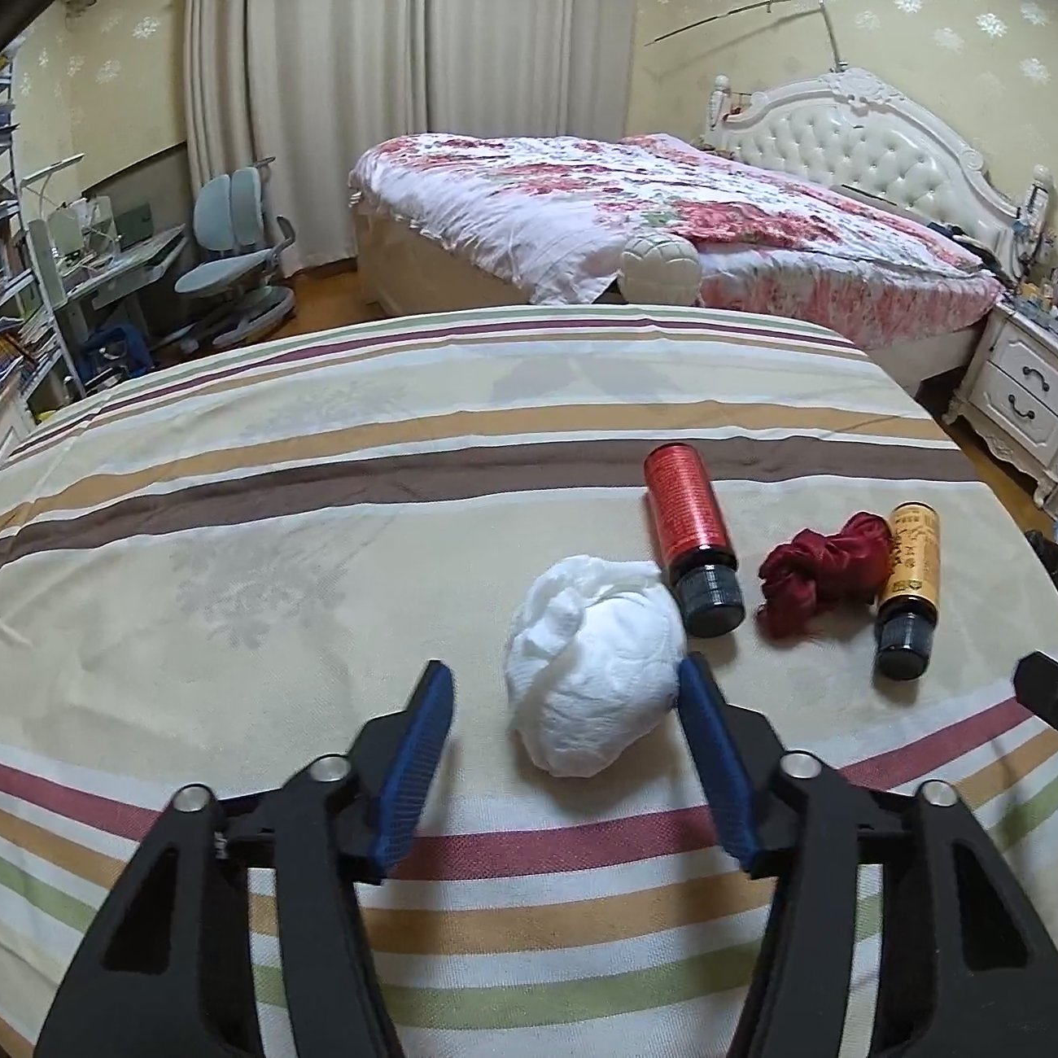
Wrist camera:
1. Set the gripper width for the crumpled white tissue wad: how wide is it? Reply in plain English.
The crumpled white tissue wad has a width of 1.6 inches.
2. Quick one: the striped bedspread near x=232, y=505 or the crumpled white tissue wad, which is farther out from the camera? Reply in plain English.
In this photo, of the crumpled white tissue wad and the striped bedspread, the more distant one is the striped bedspread.
